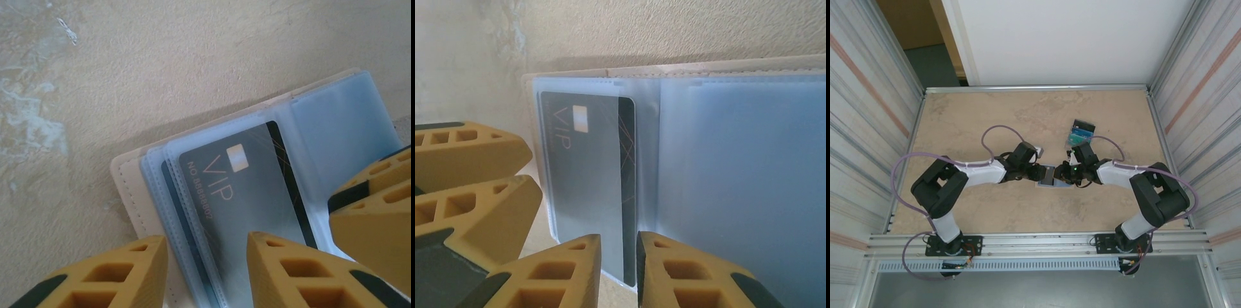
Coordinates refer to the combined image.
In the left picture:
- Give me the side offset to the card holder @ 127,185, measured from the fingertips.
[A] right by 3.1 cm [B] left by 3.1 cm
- [B]
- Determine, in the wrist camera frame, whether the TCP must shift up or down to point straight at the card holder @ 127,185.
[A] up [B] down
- [A]
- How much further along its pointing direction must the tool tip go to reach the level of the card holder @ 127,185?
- 1.5 cm
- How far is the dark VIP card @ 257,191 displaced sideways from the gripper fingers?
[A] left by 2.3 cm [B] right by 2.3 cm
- [B]
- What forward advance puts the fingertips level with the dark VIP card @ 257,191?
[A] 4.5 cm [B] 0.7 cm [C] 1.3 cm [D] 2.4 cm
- [D]
